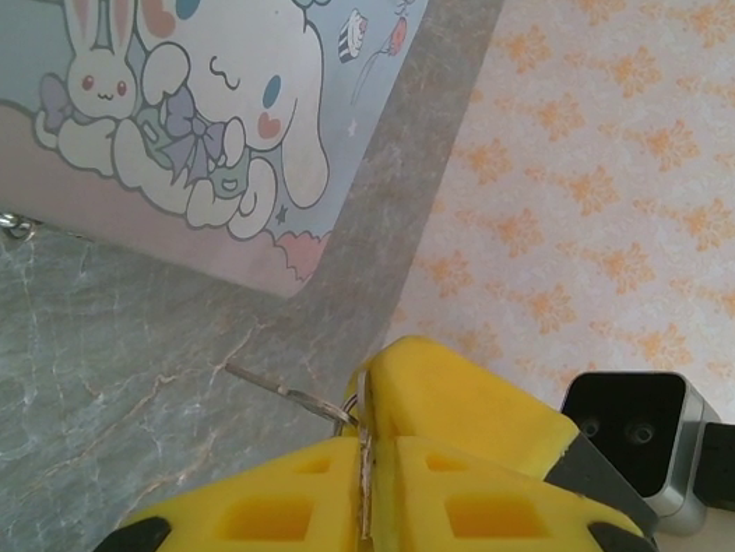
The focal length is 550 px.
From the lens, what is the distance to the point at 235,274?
0.144m

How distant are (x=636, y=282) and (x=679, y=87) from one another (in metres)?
0.221

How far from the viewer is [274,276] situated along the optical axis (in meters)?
0.164

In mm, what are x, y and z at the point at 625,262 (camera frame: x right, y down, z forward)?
(287, -16, 607)

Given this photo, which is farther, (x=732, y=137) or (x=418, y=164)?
(x=732, y=137)

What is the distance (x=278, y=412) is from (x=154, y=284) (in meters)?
0.202

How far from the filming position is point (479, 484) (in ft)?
0.242

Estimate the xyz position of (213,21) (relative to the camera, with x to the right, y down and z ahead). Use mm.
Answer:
(-30, -49, 103)

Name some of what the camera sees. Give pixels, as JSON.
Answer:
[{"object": "thin key", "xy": [364, 474]}]

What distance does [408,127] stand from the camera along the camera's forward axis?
45.1 cm

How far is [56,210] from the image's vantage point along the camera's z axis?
8.8 centimetres

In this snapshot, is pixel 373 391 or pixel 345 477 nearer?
pixel 345 477

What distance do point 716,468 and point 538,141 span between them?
1.768 ft

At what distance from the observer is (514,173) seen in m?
0.646

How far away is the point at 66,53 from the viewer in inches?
3.12

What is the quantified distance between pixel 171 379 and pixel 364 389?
187mm

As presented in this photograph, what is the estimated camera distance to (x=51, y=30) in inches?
2.99

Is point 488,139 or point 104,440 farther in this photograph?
point 488,139
